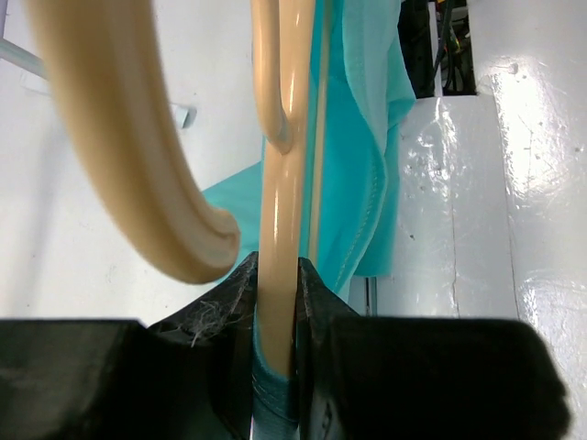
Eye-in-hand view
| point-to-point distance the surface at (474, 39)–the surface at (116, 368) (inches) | 21.1 |
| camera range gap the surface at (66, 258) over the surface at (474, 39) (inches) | 5.5 |
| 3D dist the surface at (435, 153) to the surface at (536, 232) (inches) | 5.5 |
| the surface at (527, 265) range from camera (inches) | 15.3 |
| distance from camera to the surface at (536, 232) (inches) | 15.4 |
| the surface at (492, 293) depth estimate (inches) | 15.5 |
